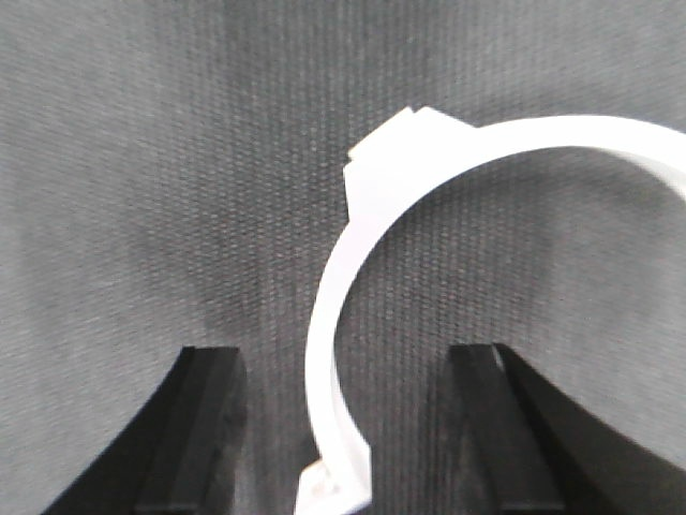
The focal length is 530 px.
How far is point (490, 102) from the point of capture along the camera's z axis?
0.121m

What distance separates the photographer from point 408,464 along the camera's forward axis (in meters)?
0.144

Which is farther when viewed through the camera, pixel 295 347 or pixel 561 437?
pixel 295 347

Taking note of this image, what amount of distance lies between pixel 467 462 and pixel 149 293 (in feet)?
0.285

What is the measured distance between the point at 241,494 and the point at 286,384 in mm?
34

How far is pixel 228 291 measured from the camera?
0.439ft

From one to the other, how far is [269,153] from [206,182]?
1.7 centimetres

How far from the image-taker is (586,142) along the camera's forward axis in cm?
11.1

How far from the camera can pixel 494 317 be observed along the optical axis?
0.454 feet

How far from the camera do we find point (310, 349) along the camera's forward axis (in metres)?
0.128

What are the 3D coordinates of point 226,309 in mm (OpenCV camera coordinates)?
(-29, 17, 135)

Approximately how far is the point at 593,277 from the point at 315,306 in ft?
0.234

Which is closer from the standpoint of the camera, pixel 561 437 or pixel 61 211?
pixel 561 437

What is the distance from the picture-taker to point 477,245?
13.2 cm

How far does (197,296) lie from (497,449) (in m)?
0.082

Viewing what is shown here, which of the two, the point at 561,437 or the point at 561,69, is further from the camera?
the point at 561,69

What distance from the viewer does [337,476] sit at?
0.136m

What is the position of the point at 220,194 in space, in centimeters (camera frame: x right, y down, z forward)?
(-2.9, -1.1, 12.9)

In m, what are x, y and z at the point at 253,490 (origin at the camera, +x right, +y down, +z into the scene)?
(-0.024, 0.068, 0.145)

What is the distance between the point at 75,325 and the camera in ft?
0.451

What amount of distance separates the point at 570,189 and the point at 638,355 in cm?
4.9
